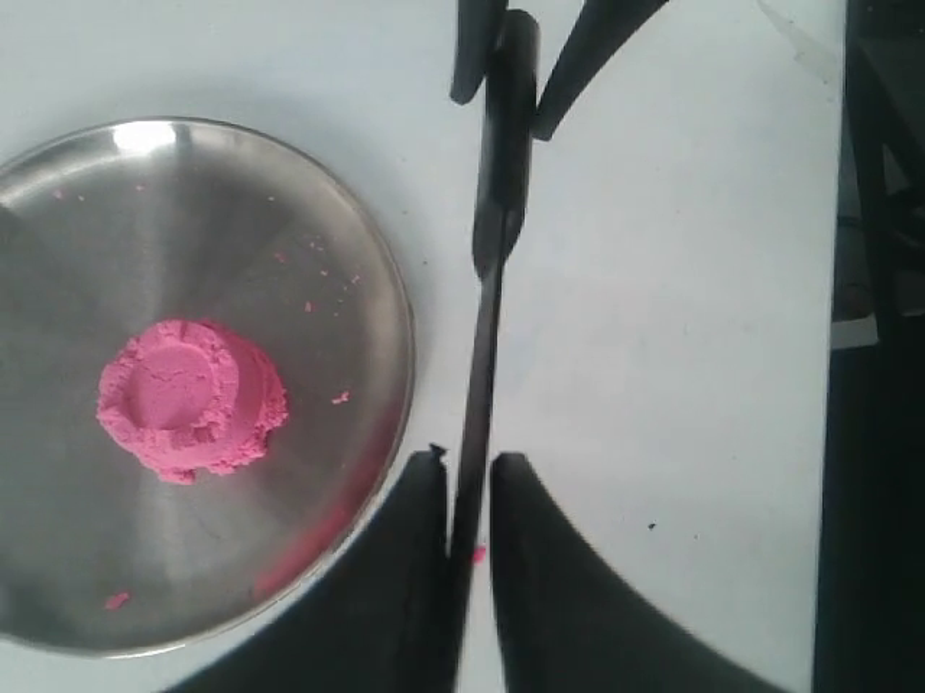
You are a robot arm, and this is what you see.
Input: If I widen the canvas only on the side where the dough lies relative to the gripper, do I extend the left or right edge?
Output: left
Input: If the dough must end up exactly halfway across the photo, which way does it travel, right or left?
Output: right
